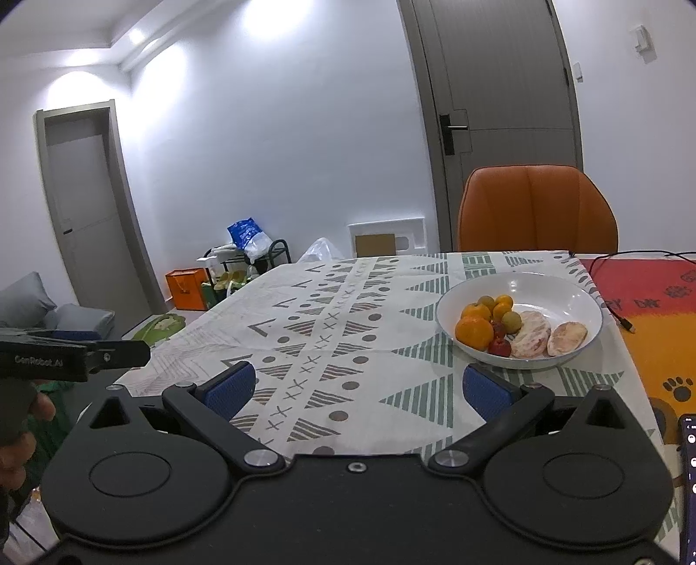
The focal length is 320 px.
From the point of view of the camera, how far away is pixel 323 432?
11.03 inches

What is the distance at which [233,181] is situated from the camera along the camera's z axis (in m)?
2.10

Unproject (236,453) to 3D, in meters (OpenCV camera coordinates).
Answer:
(-0.024, 0.034, 0.056)

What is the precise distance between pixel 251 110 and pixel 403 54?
104.6 centimetres

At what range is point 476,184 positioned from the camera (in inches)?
31.85

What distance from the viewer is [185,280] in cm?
240.3

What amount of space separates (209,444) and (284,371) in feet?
1.10

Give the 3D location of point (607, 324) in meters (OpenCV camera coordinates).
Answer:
(0.302, 0.046, 0.304)

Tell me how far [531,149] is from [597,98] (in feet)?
1.69

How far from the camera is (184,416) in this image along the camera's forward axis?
68 mm

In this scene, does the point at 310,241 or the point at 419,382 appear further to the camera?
the point at 310,241

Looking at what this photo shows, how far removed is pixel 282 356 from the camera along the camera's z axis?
41.7cm

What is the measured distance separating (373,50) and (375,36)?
0.321 feet

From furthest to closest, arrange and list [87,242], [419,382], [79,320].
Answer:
[87,242] > [79,320] > [419,382]

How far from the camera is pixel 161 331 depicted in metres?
2.22

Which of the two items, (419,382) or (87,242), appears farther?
(87,242)

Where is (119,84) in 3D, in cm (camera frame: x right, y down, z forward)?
(-211.7, -180.6, 185.8)

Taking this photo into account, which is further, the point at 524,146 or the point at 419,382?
the point at 524,146

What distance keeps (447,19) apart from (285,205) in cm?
155.9

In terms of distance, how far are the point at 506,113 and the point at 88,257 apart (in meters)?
3.13

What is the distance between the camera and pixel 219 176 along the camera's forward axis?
211.8 cm

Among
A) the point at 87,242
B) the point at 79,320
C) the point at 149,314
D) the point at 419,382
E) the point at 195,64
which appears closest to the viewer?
the point at 419,382

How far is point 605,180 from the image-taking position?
1.15 metres
